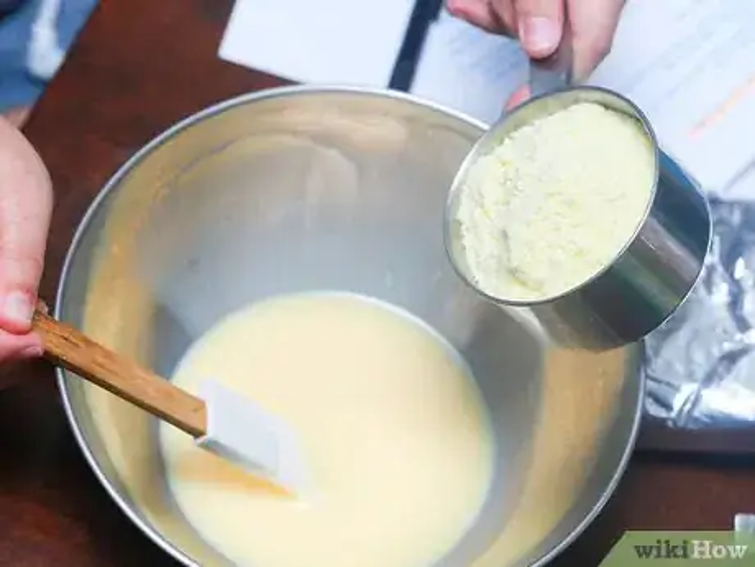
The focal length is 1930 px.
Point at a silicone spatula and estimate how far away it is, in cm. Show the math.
Position in the image: (184, 408)
Edges: (33, 326), (302, 467)
Span in the image = sqrt((302 - 33)^2 + (467 - 326)^2) = 304 px
Physical span ≈ 13.1 cm
Distance = focal length * physical span / span in the image = 1930 * 13.1 / 304 = 83.2 cm
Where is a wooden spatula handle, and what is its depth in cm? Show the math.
Position in the image: (120, 375)
Edges: (33, 326), (205, 424)
Span in the image = sqrt((205 - 33)^2 + (424 - 326)^2) = 198 px
Physical span ≈ 8.1 cm
Distance = focal length * physical span / span in the image = 1930 * 8.1 / 198 = 79.0 cm
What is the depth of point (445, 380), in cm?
95.4
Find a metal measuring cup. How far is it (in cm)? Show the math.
Position in the image: (640, 257)
Edges: (532, 66), (657, 326)
Span in the image = sqrt((657 - 532)^2 + (326 - 66)^2) = 288 px
Physical span ≈ 11.8 cm
Distance = focal length * physical span / span in the image = 1930 * 11.8 / 288 = 79.1 cm
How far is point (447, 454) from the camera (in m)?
0.919
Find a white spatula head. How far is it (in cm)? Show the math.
Position in the image: (251, 437)
Edges: (199, 391), (306, 484)
Span in the image = sqrt((306 - 199)^2 + (484 - 391)^2) = 142 px
Physical span ≈ 6.3 cm
Distance = focal length * physical span / span in the image = 1930 * 6.3 / 142 = 85.6 cm
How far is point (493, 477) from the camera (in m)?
0.906
